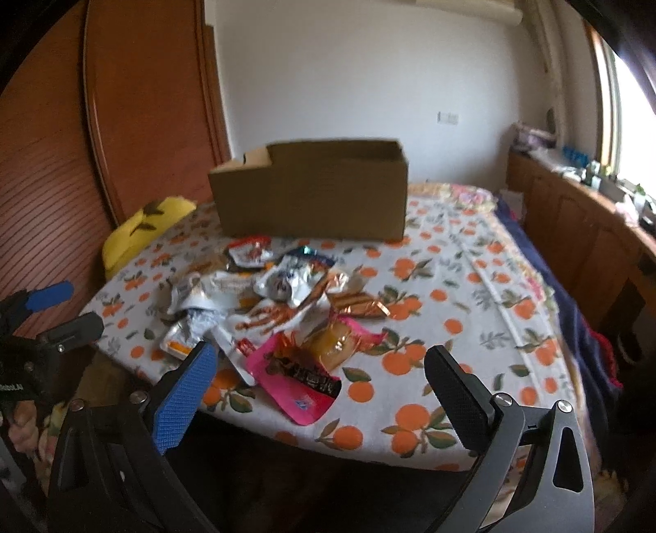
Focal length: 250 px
(1) Can you tell me which is farther away, the pink snack packet at 297,383 or point 306,204? Tell me briefly.
Solution: Point 306,204 is the more distant one.
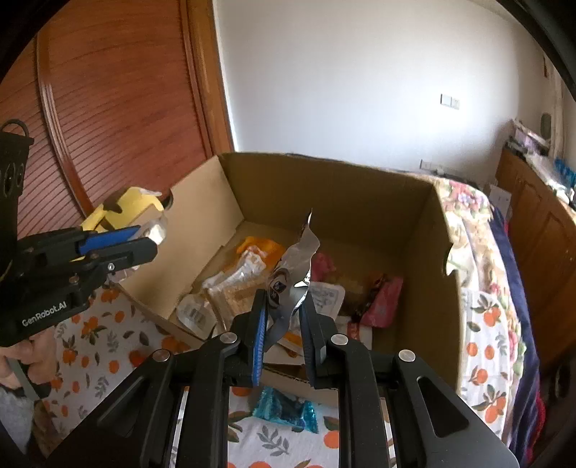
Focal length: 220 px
(2) Can you tell me which is farther away, the silver-and-white snack bag at 293,274 or point 387,163? Tell me briefly.
Solution: Point 387,163 is the more distant one.
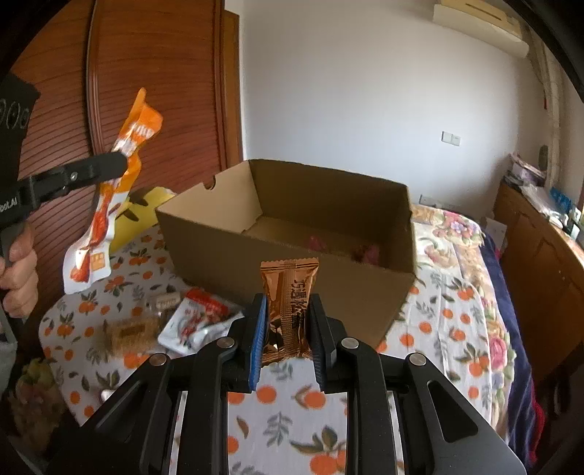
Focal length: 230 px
(3) Can you tell me which is farther away, point 222,101 or point 432,348? Tell me briefly.
Solution: Point 222,101 is the more distant one.
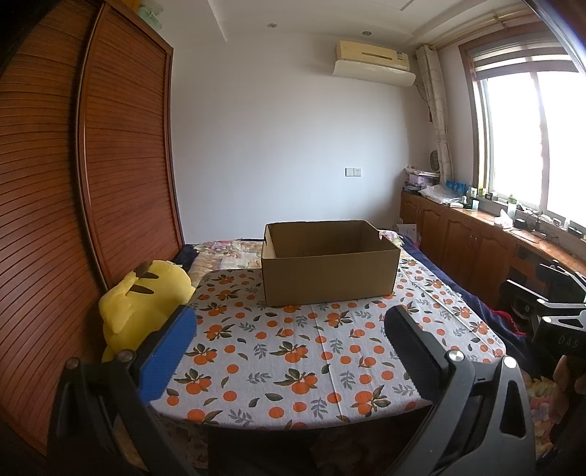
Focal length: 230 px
(4) Can you tell me which is farther away, the yellow plush toy at 143,304 or the orange-print cloth at 293,352? Tell me briefly.
Solution: The yellow plush toy is the more distant one.
